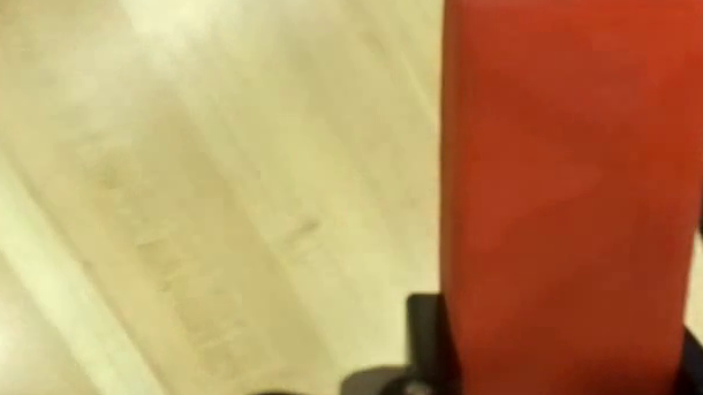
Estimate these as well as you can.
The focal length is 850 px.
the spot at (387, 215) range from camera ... 39.3 cm
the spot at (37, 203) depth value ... 38.5 cm
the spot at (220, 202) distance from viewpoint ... 38.8 cm
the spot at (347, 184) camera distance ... 38.9 cm
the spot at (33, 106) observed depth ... 37.7 cm
